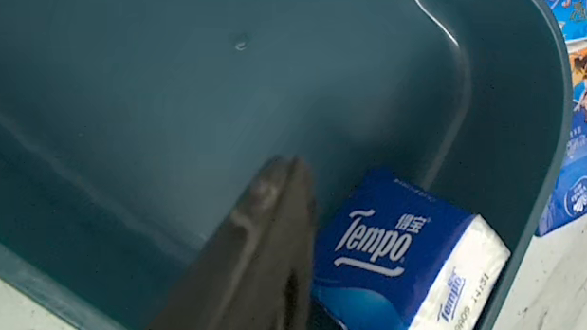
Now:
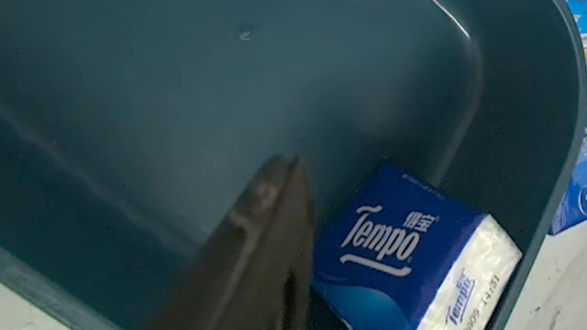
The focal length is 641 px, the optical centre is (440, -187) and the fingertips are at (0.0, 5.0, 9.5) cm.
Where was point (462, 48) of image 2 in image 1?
[451, 57]
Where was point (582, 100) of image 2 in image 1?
[567, 106]
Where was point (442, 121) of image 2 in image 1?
[431, 128]
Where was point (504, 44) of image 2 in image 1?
[492, 53]
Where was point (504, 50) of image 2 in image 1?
[493, 59]
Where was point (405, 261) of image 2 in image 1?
[398, 262]
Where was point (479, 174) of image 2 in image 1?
[467, 178]
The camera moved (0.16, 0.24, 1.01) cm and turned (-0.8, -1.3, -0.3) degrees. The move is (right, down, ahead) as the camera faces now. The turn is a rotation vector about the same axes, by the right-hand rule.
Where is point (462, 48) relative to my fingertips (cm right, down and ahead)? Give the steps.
Match in image 1: (451, 57)
Lens distortion: small
With the camera's turn undone = (451, 57) rotated by (0.8, 1.3, 0.3) degrees = (464, 47)
Parallax in x = 464 - 462 = 2 px, too small to triangulate
Estimated depth ≈ 30.3 cm
Right of the camera ≈ 1.0 cm
Down from the camera ≈ 10.4 cm
From the fingertips = (right, down, depth) - fingertips = (1.0, 10.4, 30.3) - (0.0, 5.0, 9.5) = (1.0, 5.4, 20.8) cm
Between the fingers? no
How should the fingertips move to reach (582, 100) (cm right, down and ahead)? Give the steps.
Match in image 1: (567, 106)
Lens distortion: small
With the camera's turn undone = (567, 106) rotated by (0.8, 1.3, 0.3) degrees = (580, 97)
Parallax in y = 97 - 100 = -3 px, too small to triangulate
Estimated depth ≈ 25.6 cm
Right of the camera ≈ 5.6 cm
Down from the camera ≈ 10.7 cm
From the fingertips = (right, down, depth) - fingertips = (5.6, 10.7, 25.6) - (0.0, 5.0, 9.5) = (5.6, 5.7, 16.1) cm
Between the fingers? no
